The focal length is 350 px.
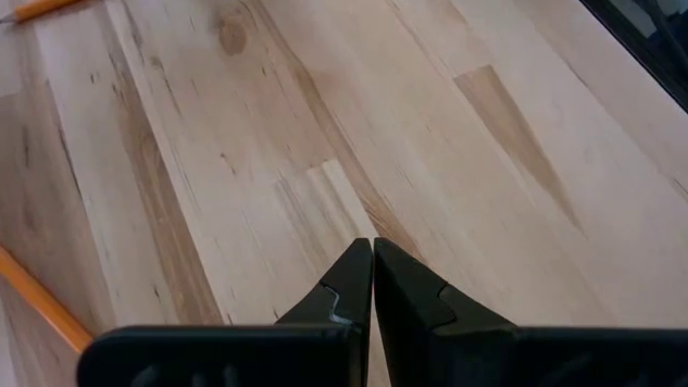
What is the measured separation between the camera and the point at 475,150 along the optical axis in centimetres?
21.2

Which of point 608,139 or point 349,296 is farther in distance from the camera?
point 608,139

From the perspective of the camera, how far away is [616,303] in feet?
0.607

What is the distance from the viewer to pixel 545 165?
0.695 feet

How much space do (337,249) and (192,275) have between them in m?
0.074

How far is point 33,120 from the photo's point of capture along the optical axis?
0.200 m

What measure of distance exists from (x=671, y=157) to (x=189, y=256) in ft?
0.967

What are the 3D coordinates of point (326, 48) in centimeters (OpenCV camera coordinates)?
(-1.1, -9.6, 23.2)

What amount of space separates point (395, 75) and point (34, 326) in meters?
0.234

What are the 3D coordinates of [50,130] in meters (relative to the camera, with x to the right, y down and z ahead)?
(-0.166, -0.035, 0.198)

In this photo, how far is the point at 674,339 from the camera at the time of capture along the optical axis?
35mm

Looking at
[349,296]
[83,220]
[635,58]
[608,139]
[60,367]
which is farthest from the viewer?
[635,58]

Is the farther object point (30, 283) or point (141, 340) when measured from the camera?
point (30, 283)

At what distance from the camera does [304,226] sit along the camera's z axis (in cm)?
18.8

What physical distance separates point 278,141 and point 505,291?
0.149 m

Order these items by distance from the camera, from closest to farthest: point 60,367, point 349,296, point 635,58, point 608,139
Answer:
1. point 349,296
2. point 60,367
3. point 608,139
4. point 635,58

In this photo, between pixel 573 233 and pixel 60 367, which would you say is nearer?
pixel 60 367

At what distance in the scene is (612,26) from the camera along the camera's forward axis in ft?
0.848

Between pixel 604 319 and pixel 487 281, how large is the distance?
0.064m

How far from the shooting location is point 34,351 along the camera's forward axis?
159 millimetres

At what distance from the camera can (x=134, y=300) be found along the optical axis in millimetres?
169

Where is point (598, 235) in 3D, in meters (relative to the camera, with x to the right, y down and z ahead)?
(0.145, 0.024, 0.198)

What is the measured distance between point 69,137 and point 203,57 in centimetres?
9.0
